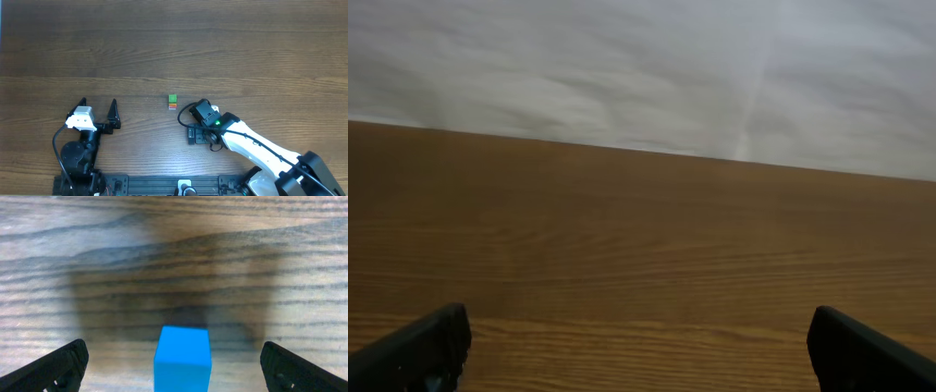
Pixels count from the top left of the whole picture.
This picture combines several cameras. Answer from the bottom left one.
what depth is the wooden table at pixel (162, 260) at 8.6 cm
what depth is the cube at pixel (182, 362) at 7.8 cm
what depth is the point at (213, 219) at 7.7 cm
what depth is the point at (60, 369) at 7.7 cm
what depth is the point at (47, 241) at 8.8 cm
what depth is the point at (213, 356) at 10.7 cm
